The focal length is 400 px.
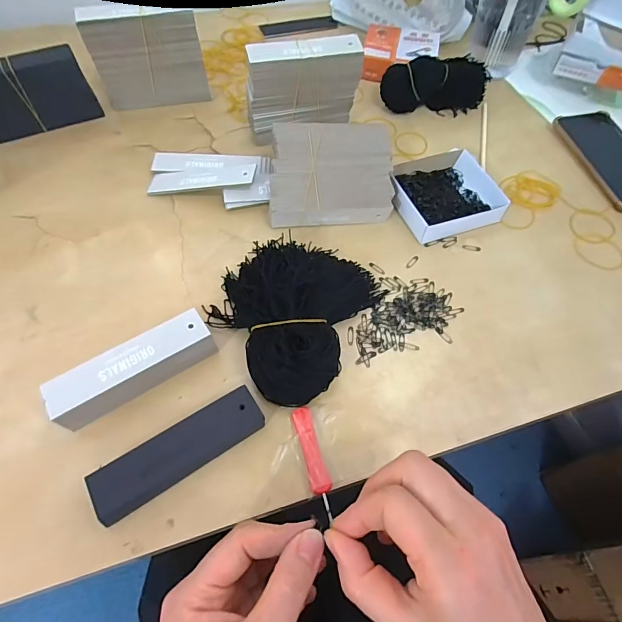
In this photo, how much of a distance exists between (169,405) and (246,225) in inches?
8.18

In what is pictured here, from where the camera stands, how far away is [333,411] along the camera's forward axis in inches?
12.85

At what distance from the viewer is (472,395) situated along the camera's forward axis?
0.339 metres

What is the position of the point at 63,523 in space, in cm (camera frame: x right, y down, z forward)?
(-17.6, 15.1, 28.3)

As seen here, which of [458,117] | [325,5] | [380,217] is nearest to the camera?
[380,217]

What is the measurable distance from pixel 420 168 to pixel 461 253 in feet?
0.424

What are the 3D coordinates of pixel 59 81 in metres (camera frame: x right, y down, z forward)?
(-0.301, -0.275, 0.475)

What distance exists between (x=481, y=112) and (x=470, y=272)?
294 millimetres

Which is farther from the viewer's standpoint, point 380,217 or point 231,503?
point 380,217

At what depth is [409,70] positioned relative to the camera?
0.531 meters

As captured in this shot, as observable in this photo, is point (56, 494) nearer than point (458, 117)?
Yes

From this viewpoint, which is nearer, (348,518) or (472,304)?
(348,518)

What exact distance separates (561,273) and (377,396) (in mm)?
248

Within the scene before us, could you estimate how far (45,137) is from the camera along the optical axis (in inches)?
19.32

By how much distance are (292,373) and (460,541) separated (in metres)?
0.157

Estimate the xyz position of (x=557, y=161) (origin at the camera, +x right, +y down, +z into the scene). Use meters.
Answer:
(0.320, -0.193, 0.514)

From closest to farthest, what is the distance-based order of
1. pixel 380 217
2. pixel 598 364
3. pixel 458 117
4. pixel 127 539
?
pixel 127 539, pixel 598 364, pixel 380 217, pixel 458 117

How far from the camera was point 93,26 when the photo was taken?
0.440m

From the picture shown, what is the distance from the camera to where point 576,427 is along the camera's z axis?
101.2 centimetres

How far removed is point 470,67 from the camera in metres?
0.536

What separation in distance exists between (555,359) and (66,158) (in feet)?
1.882

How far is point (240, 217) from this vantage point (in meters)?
0.439

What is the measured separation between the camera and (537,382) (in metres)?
0.346
